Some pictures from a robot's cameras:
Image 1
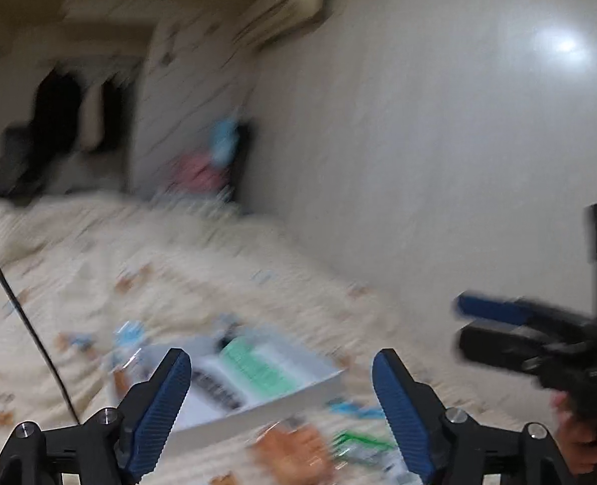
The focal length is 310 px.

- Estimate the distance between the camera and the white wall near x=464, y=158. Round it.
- 67 centimeters
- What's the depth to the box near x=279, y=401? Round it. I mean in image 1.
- 30 centimeters
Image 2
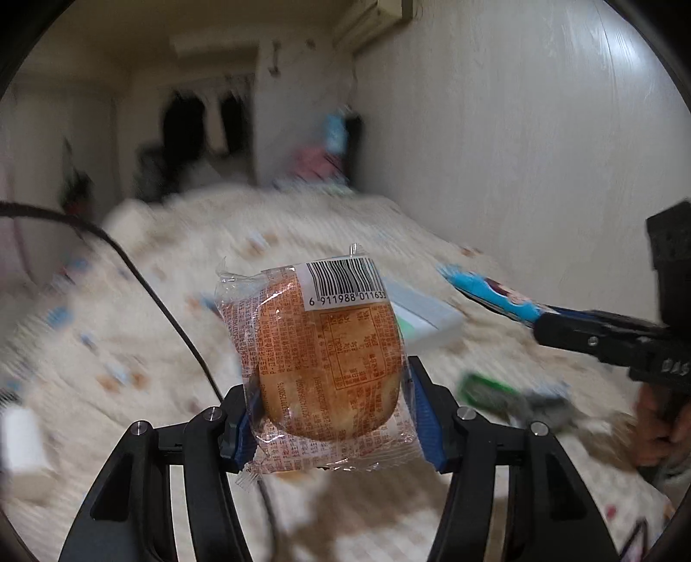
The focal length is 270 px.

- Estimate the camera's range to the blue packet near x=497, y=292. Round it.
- 14 centimeters
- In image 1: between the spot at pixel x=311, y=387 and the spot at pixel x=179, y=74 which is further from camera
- The spot at pixel x=179, y=74
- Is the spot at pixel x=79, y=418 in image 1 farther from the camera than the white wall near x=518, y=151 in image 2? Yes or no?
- No
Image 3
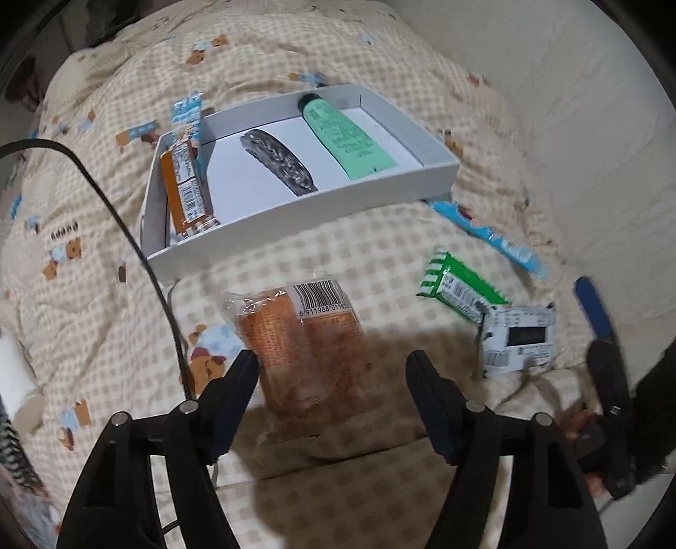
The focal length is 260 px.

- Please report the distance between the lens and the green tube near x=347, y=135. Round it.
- 23 centimeters
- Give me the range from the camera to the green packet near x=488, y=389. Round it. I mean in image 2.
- 22 centimeters
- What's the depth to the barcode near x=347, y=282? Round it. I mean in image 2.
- 10 centimeters
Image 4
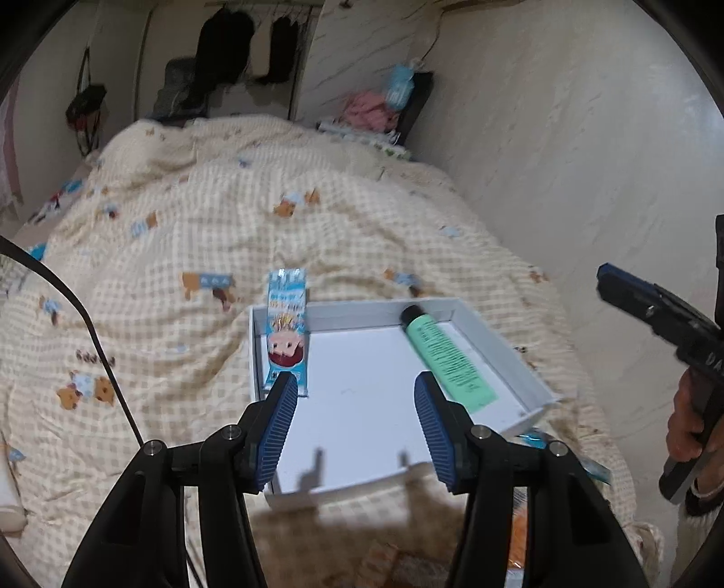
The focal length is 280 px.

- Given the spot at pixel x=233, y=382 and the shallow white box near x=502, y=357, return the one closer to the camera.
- The spot at pixel x=233, y=382
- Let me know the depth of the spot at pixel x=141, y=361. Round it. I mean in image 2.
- 32 centimeters
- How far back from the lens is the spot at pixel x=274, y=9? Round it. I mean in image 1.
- 131 centimeters
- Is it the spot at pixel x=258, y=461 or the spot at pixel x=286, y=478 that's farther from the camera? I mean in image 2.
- The spot at pixel x=286, y=478
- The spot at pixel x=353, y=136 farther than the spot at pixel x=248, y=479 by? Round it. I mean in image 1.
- 81 centimeters
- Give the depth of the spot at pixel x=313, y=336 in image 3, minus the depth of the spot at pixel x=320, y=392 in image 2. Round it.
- 5 centimeters
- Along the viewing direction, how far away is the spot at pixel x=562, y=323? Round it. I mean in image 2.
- 11 centimeters
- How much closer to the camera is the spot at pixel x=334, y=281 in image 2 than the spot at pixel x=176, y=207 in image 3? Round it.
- 9 centimeters
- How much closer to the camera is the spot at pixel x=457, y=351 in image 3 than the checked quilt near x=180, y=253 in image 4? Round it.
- 13 centimeters
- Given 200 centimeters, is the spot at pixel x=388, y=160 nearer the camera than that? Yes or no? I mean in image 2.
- Yes
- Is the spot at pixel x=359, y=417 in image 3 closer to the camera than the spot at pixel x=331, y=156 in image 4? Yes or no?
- Yes
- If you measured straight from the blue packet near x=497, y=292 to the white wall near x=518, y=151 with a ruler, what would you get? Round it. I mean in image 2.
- 70 centimeters
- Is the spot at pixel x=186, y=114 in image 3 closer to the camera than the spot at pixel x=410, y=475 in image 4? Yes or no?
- No
